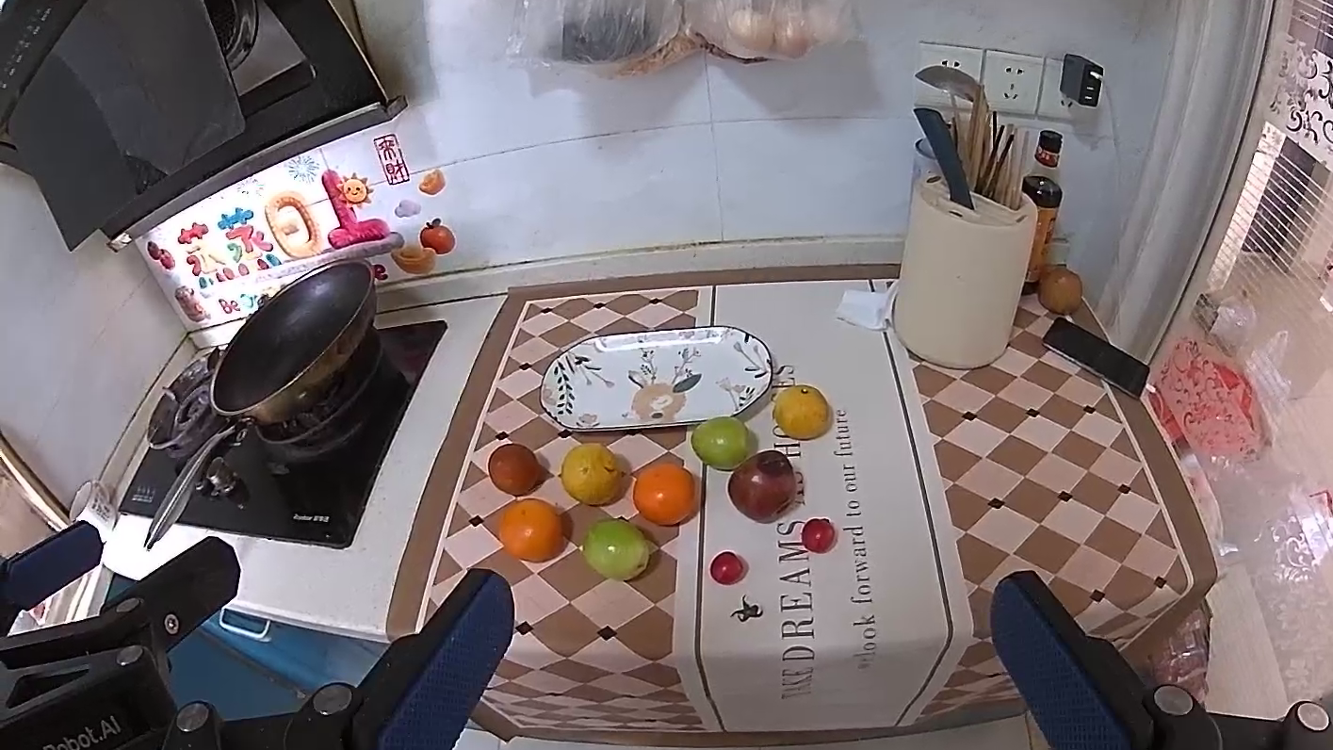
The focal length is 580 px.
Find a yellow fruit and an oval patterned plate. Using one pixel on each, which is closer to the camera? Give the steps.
Yellow fruit: at (803, 412), depth ≈ 60.4 cm
Oval patterned plate: at (657, 378), depth ≈ 69.6 cm
Comparison: 60.4 < 69.6
Answer: yellow fruit
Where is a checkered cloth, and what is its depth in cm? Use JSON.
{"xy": [1044, 472], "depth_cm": 57.6}
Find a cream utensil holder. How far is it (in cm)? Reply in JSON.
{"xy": [966, 259], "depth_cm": 57.9}
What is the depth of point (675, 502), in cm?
54.3
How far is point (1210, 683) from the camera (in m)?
0.79
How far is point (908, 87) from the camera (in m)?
0.65
